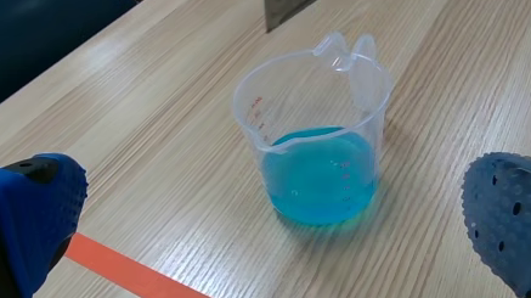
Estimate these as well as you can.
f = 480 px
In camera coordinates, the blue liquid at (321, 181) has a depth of 28.1 cm.
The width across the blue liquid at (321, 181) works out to 6.8 cm.
